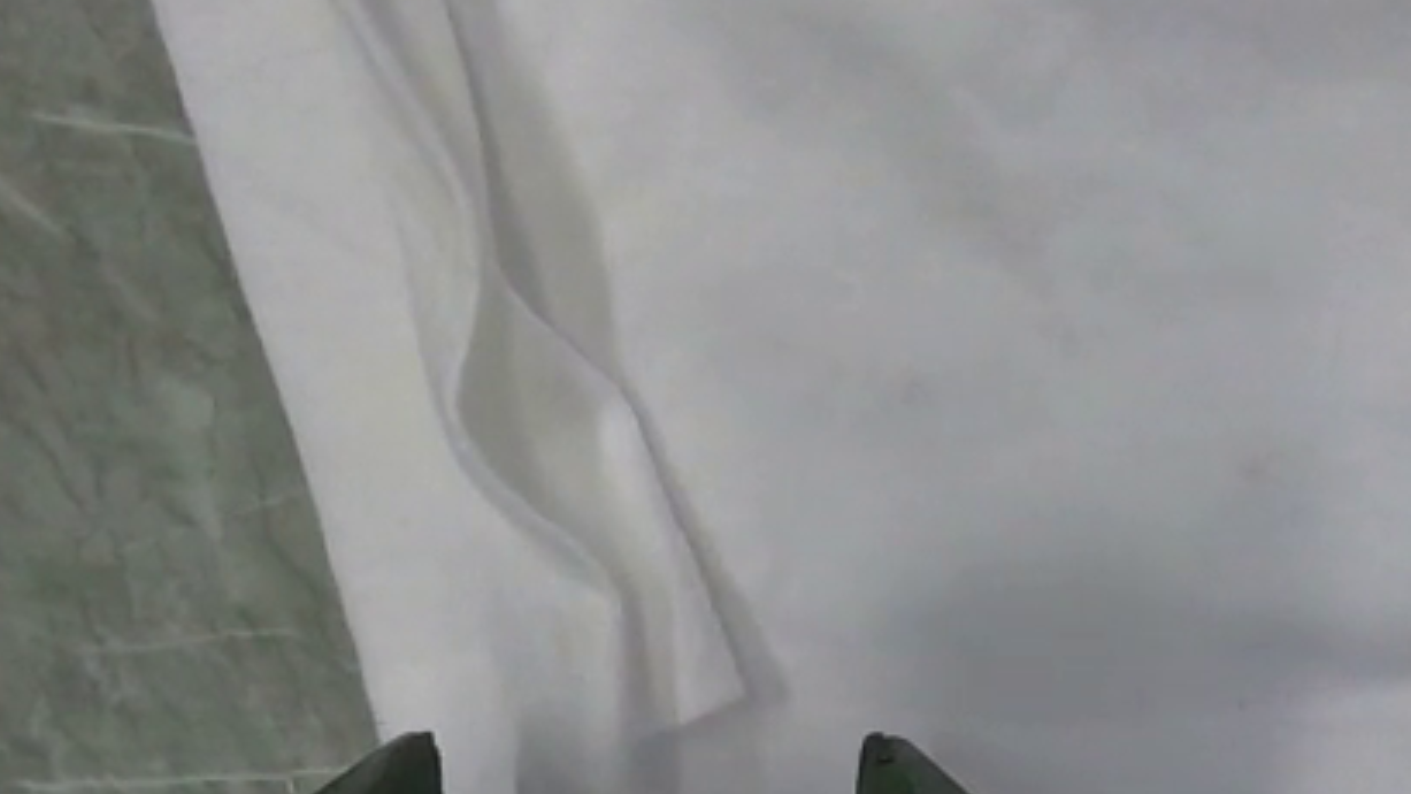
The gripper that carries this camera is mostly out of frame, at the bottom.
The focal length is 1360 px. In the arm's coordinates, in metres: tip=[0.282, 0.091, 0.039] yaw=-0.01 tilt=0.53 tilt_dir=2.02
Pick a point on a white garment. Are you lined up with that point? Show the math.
White garment: at (1074, 281)
Spot straight below the gripper: (708, 655)
Gap right in the image ≈ 0.041 m
Gap up in the image ≈ 0.049 m
Image right, in the arm's axes = (cos(yaw), sin(yaw)) = (cos(-0.01), sin(-0.01)) = (1.000, -0.010)
Image up, in the arm's axes = (-sin(yaw), cos(yaw)) = (0.010, 1.000)
Move = gap right × image right + gap up × image up = 0.041 × (1.000, -0.010) + 0.049 × (0.010, 1.000) = (0.041, 0.049) m
Goal = tip + move = (0.282, 0.091) + (0.041, 0.049) = (0.323, 0.140) m
Distance to move = √(0.041² + 0.049²) = 0.064 m
Lined up (within 0.02 m)? 0.064 ≥ 0.02, so no
